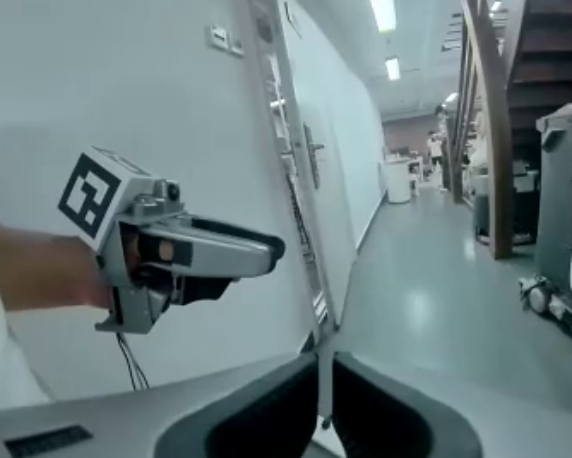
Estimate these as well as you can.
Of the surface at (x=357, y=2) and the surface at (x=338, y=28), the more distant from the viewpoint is the surface at (x=338, y=28).
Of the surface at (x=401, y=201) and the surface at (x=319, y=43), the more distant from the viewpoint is the surface at (x=401, y=201).
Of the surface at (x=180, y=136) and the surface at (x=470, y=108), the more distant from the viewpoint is the surface at (x=470, y=108).
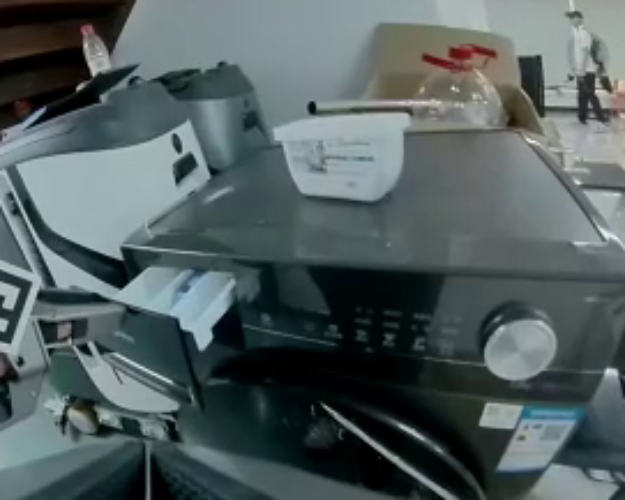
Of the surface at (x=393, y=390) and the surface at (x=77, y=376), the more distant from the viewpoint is the surface at (x=77, y=376).
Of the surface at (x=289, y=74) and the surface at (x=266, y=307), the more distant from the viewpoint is the surface at (x=289, y=74).
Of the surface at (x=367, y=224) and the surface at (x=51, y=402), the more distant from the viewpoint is the surface at (x=51, y=402).
